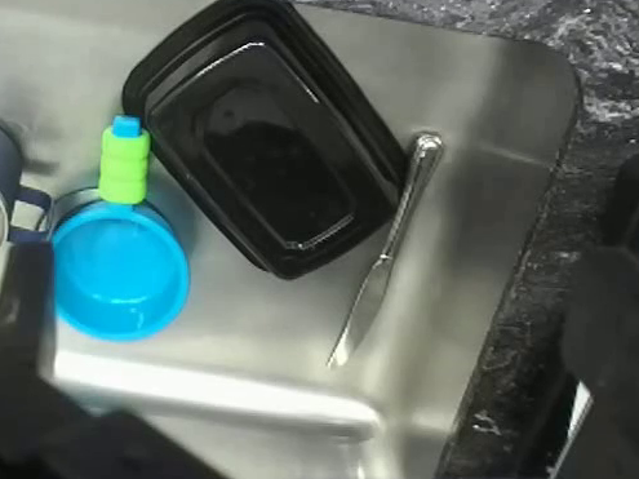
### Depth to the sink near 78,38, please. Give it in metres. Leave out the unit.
0.677

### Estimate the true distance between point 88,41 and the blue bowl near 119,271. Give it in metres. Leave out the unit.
0.194

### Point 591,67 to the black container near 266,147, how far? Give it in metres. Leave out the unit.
0.226

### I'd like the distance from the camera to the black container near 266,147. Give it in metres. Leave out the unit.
0.696

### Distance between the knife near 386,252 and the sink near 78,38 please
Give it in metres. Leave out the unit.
0.304

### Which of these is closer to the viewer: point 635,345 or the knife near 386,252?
point 635,345

